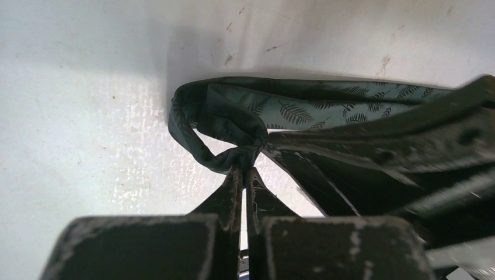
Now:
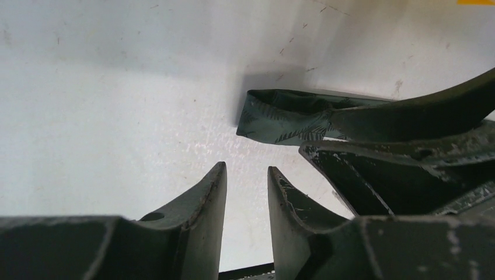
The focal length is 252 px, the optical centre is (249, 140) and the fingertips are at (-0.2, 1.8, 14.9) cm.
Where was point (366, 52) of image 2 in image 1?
[345, 22]
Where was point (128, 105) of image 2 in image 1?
[12, 109]
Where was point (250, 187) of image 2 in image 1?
[207, 186]
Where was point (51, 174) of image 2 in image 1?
out of view
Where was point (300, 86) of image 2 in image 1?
[258, 69]
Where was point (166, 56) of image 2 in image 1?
[54, 41]
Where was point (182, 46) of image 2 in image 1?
[75, 26]
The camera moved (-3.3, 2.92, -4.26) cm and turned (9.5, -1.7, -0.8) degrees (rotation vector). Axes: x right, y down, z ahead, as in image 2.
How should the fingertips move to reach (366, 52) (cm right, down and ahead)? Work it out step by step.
In image 1: (345, 22)
Lens distortion: small
Corrected for the turn = (345, 22) rotated by (-9.5, 1.7, 0.8) degrees = (349, 70)
Shift in y = 70 - 52 = 18 px
Pixels from centre = 70 - 140 = -70 px
Depth = (focal length · move down - pixels from centre · move ahead) / shift = (252 · 2.92 - (-70) · (-4.26)) / 18 = (735.84 - 298.2) / 18 = 437.64 / 18 = 24.3 cm
Right of the camera ≈ 11.4 cm
Down from the camera ≈ -8.6 cm
From the fingertips = (right, down, depth) - fingertips = (11.4, -8.6, 24.3) - (-0.2, 1.8, 14.9) = (11.6, -10.4, 9.4) cm
Between the fingers? no
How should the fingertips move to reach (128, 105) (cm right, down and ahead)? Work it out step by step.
In image 1: (12, 109)
Lens distortion: small
Corrected for the turn = (12, 109) rotated by (-9.5, 1.7, 0.8) degrees = (28, 148)
Shift in x = 28 - 128 = -100 px
Pixels from centre = 28 - 249 = -221 px
Depth = (focal length · move right - pixels from centre · move ahead) / shift = (252 · (-3.3) - (-221) · (-4.26)) / (-100) = (-831.6 - 941.46) / (-100) = -1773.06 / (-100) = 17.7 cm
Right of the camera = (x - centre x) · depth / focal length = (128 - 249) · 17.7 / 252 = -8.5 cm
Down from the camera = (y - centre y) · depth / focal length = (105 - 140) · 17.7 / 252 = -2.5 cm
From the fingertips = (right, down, depth) - fingertips = (-8.5, -2.5, 17.7) - (-0.2, 1.8, 14.9) = (-8.3, -4.3, 2.8) cm
Between the fingers? no
